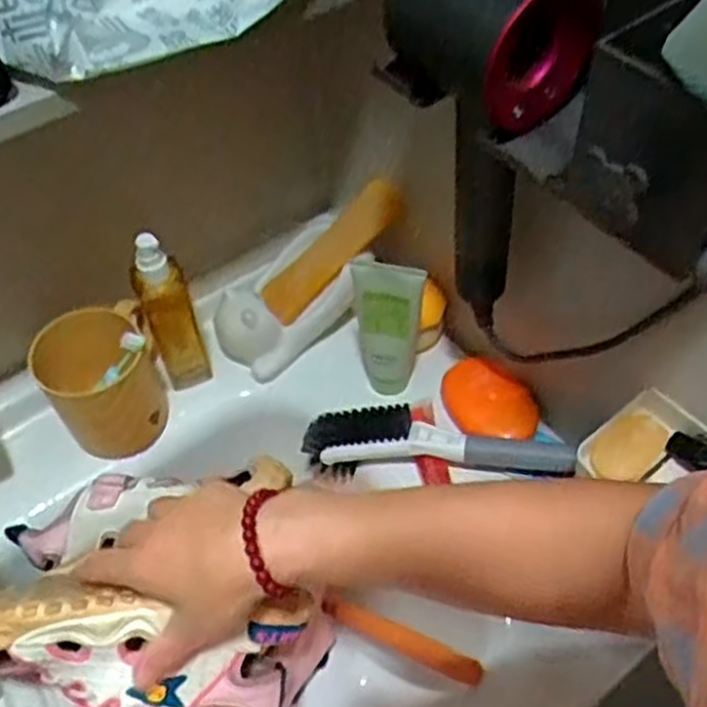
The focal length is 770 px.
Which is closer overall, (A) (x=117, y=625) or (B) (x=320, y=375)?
(A) (x=117, y=625)

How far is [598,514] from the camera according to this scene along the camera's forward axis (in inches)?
15.26

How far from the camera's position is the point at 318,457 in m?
0.634

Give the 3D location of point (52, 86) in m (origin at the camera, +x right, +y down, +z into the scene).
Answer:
(-0.159, -0.142, 0.426)

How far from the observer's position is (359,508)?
0.416m

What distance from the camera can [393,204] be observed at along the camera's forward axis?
24.88 inches

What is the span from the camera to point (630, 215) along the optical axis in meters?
0.341

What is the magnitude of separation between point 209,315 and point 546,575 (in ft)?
1.380

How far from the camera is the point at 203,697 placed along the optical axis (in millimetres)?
472

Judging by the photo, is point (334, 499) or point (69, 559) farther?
point (69, 559)

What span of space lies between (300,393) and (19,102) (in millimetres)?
326

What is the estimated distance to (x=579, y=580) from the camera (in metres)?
0.386

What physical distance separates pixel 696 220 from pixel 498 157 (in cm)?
12.3

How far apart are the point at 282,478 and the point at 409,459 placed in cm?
10.2

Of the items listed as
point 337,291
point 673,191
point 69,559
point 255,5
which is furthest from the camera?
point 337,291

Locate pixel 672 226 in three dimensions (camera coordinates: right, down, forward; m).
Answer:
(0.144, -0.057, 0.340)

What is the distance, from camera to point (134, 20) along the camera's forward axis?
17.99 inches

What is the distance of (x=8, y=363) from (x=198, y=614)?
34.3 cm

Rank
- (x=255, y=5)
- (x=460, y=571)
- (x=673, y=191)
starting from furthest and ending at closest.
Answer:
(x=255, y=5) → (x=460, y=571) → (x=673, y=191)

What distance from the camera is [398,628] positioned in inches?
22.45

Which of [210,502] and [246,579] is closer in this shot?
[246,579]

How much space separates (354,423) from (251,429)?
0.105 metres

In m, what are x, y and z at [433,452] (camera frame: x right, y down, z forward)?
(0.064, 0.079, 0.607)
